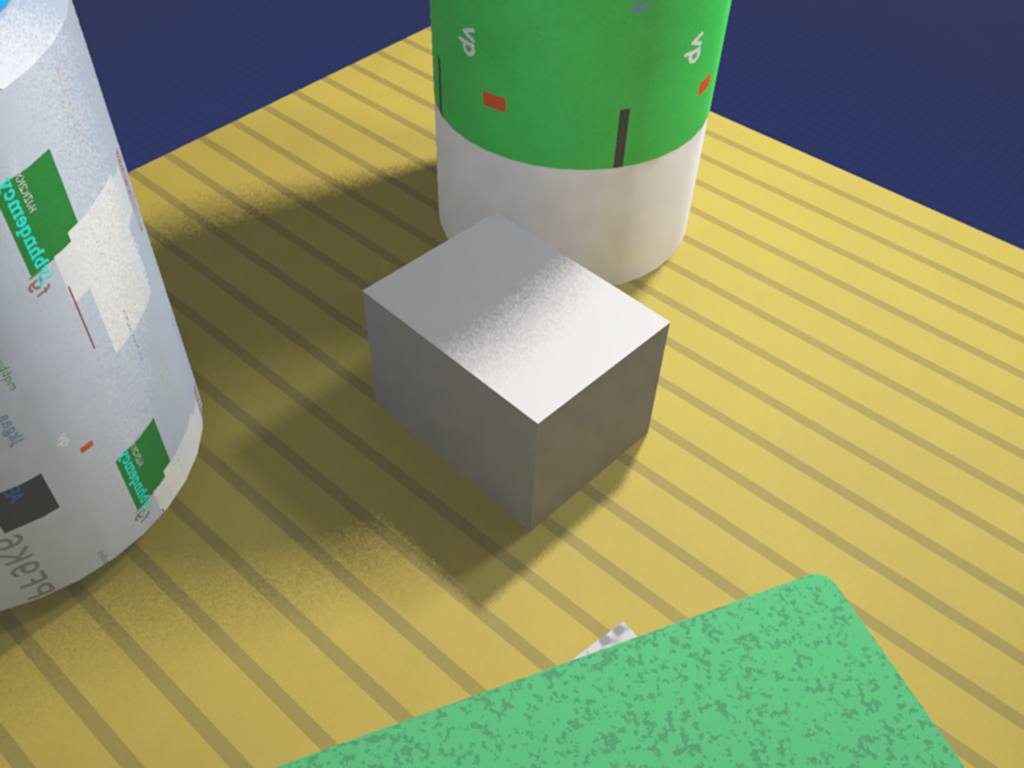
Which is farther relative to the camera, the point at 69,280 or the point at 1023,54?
the point at 1023,54

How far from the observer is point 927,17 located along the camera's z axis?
1.947 m

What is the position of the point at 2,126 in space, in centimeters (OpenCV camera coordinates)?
(-7.3, -3.7, 13.6)

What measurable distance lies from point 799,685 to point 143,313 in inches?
5.37

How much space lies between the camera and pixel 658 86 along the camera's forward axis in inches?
8.86

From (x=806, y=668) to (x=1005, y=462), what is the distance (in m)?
0.102

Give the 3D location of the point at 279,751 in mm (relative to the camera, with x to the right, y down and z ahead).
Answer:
(-43, 68, 177)

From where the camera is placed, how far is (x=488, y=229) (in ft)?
0.738

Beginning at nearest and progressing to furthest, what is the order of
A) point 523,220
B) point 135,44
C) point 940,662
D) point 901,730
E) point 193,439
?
point 901,730 < point 940,662 < point 193,439 < point 523,220 < point 135,44

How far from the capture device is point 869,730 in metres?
0.151

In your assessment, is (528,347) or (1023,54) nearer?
(528,347)

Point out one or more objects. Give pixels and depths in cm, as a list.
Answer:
- block (514,364): 19.5 cm

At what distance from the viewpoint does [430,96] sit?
335 millimetres

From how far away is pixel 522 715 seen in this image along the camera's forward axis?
15.2 centimetres

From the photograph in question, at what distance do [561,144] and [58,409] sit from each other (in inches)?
5.07

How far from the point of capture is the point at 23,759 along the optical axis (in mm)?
175

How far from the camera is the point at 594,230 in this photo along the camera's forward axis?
0.825 feet

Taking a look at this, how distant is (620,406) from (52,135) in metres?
0.122
